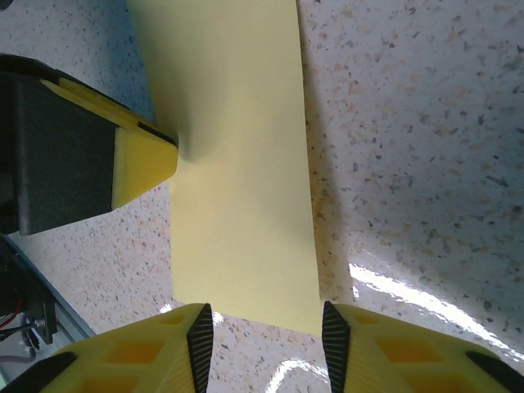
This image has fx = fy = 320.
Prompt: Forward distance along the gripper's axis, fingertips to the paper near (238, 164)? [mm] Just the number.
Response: 71

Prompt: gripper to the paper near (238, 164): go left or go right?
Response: left

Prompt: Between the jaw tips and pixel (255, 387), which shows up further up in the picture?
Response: the jaw tips

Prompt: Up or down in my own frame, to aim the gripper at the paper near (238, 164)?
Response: up

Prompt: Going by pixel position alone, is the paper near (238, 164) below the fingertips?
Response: no

